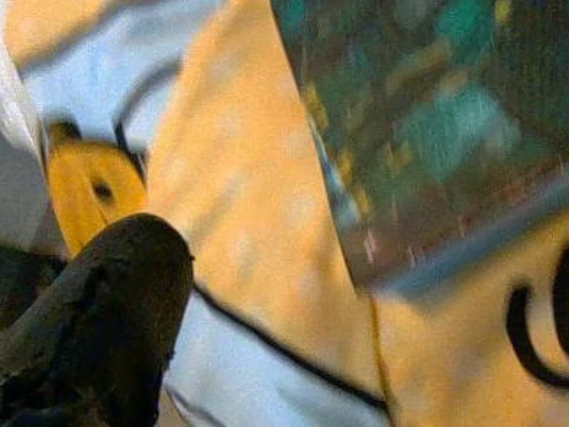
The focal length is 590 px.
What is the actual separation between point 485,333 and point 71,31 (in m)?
0.225

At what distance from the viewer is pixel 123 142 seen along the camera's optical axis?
26.0 cm

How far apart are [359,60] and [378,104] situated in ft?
0.064

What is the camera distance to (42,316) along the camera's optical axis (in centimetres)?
7.3

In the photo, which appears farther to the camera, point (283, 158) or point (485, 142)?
point (283, 158)

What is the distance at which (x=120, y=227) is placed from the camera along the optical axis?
0.097 meters

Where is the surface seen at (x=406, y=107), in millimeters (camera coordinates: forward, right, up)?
(169, 36, 31)

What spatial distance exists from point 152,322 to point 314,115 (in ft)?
0.423

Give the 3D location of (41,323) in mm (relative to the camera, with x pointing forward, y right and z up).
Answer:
(71, -28, -13)

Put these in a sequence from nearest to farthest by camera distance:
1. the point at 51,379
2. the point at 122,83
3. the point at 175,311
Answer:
the point at 51,379 → the point at 175,311 → the point at 122,83

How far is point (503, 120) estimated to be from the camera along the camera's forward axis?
5.59 inches

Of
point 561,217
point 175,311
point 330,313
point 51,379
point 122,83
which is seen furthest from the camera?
point 122,83

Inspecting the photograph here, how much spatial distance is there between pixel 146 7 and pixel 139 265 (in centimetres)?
19.7

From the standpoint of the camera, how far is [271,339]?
0.204 m

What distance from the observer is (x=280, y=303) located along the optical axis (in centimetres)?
20.0

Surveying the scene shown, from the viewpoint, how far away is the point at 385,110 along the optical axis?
0.175 m

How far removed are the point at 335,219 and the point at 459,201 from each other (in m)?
0.046

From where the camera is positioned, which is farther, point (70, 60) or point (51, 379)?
point (70, 60)

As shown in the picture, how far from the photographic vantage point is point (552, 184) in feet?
0.426

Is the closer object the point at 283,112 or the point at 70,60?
the point at 283,112

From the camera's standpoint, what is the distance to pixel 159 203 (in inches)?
9.38

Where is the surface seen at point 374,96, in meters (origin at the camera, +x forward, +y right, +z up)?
(0.180, 0.028, 0.036)

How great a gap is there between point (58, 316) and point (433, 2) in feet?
0.458
